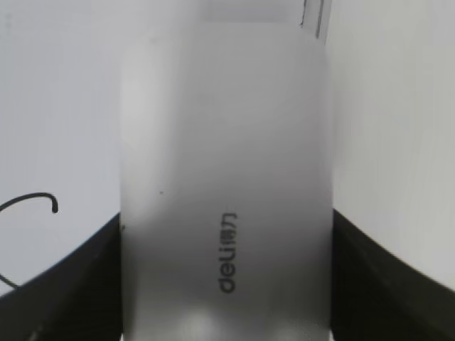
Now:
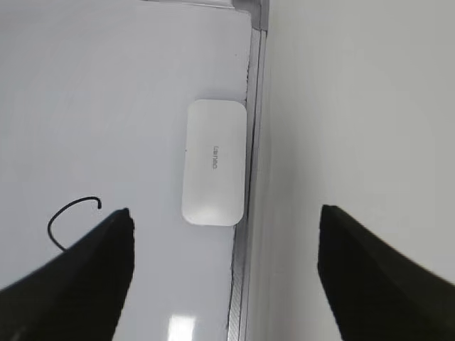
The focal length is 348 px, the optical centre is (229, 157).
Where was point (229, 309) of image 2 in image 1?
out of view
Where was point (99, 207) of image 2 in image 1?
[54, 210]
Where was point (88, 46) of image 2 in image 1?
out of view
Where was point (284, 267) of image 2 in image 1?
hidden
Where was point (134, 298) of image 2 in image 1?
out of view
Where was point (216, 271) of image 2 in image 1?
hidden
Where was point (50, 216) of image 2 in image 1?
out of view
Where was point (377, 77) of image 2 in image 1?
out of view
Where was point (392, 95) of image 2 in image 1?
out of view
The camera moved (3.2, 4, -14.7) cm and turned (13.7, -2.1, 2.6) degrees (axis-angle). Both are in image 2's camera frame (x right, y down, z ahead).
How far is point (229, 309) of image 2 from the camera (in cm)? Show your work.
Same point in image 1: out of view, so can't triangulate
Depth ≈ 33.9 cm
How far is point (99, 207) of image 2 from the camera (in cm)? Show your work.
Same point in image 1: (54, 210)
Lens distortion: small
Corrected for the turn = (54, 210) rotated by (-13.7, 2.1, -2.6) degrees = (63, 307)
Parallax in y = 307 - 207 = 100 px
Pixels from centre = 307 - 157 = 150 px
Depth = (focal length × move down - pixels from centre × move ahead) / parallax = (348 × 4 - 150 × (-14.7)) / 100 = (1392 - (-2205)) / 100 = 3597 / 100 = 36.0 cm
